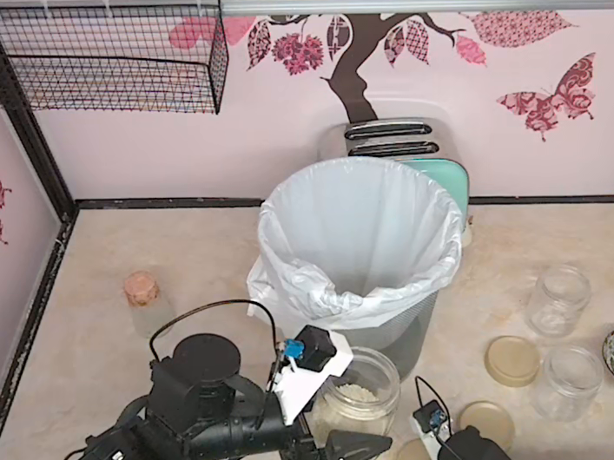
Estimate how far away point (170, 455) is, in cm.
54.2
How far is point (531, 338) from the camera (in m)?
1.040
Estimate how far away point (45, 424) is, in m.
0.948
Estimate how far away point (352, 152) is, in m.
1.075
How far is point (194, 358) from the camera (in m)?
0.528
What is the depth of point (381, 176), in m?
0.907
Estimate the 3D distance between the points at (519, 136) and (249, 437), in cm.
83.7
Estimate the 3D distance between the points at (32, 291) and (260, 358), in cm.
47.7
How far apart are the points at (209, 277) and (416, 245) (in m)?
0.413
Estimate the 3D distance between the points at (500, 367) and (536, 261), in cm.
25.4
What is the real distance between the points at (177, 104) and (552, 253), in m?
0.712
